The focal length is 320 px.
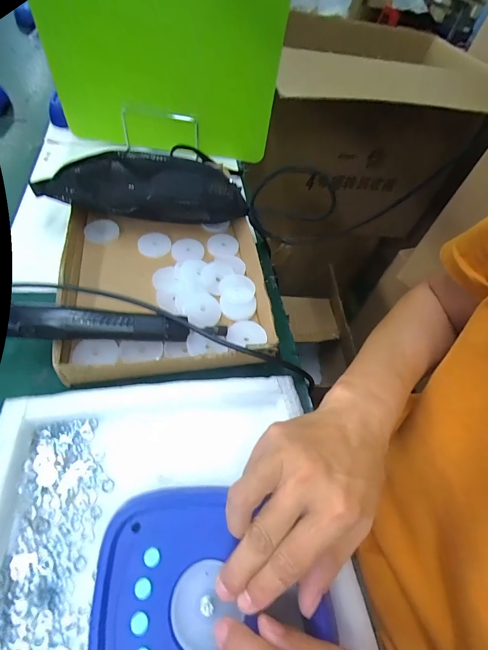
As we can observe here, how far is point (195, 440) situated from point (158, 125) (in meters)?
0.60

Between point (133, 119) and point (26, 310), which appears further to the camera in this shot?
point (133, 119)

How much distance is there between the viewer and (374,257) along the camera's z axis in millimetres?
1238

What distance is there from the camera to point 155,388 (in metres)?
0.33

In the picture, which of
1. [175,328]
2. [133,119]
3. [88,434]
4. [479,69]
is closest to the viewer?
[88,434]

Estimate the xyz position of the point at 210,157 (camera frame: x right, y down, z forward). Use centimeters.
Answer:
(-6.5, -32.2, 61.9)

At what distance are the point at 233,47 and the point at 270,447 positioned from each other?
62.3 cm

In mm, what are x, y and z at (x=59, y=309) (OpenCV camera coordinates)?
(-205, -17, 356)

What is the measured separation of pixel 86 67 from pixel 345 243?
0.91m

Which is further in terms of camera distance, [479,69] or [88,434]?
[479,69]

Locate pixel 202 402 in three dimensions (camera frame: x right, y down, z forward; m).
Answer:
(-0.045, 0.082, 0.341)

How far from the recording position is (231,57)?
0.56 meters

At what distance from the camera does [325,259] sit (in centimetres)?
122.8

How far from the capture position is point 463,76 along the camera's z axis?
30.11 inches

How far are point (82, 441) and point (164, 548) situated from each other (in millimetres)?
129

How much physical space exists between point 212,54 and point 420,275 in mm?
660

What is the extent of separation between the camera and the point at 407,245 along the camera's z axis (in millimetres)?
1196

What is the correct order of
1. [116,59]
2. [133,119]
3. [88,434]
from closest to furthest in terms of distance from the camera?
[88,434] → [116,59] → [133,119]

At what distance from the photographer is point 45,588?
246 mm

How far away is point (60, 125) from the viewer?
68.1 cm

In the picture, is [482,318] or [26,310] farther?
[26,310]

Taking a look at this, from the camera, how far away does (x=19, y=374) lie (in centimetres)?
37.9

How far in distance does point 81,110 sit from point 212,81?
0.865ft
